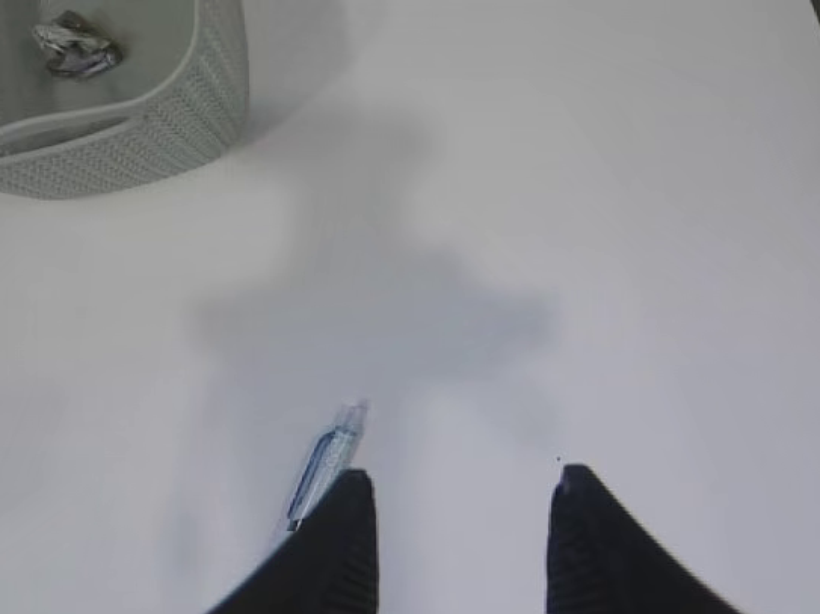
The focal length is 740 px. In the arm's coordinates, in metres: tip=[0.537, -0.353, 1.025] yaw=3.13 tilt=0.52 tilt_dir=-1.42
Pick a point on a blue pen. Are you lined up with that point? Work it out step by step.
Blue pen: at (332, 453)
Spot straight below the gripper: (493, 428)
Gap right in the image ≈ -0.077 m
Gap up in the image ≈ -0.011 m
Image right, in the arm's axes = (cos(yaw), sin(yaw)) = (cos(3.13), sin(3.13)) = (-1.000, 0.012)
Image up, in the arm's axes = (-sin(yaw), cos(yaw)) = (-0.012, -1.000)
Move = gap right × image right + gap up × image up = -0.077 × (-1.000, 0.012) + (-0.011) × (-0.012, -1.000) = (0.077, 0.010) m
Goal = tip + move = (0.537, -0.353) + (0.077, 0.010) = (0.614, -0.343) m
Length of the move = √(0.077² + 0.010²) = 0.078 m
Lined up (within 0.02 m)? 0.078 ≥ 0.02, so no
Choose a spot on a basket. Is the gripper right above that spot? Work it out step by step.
Basket: at (138, 124)
Spot straight below the gripper: (493, 428)
Gap right in the image ≈ -0.147 m
Gap up in the image ≈ 0.130 m
Image right, in the arm's axes = (cos(yaw), sin(yaw)) = (cos(3.13), sin(3.13)) = (-1.000, 0.012)
Image up, in the arm's axes = (-sin(yaw), cos(yaw)) = (-0.012, -1.000)
Move = gap right × image right + gap up × image up = -0.147 × (-1.000, 0.012) + 0.130 × (-0.012, -1.000) = (0.145, -0.132) m
Goal = tip + move = (0.537, -0.353) + (0.145, -0.132) = (0.682, -0.485) m
Length of the move = √(0.145² + (-0.132)²) = 0.196 m
Lined up (within 0.02 m)? 0.196 ≥ 0.02, so no
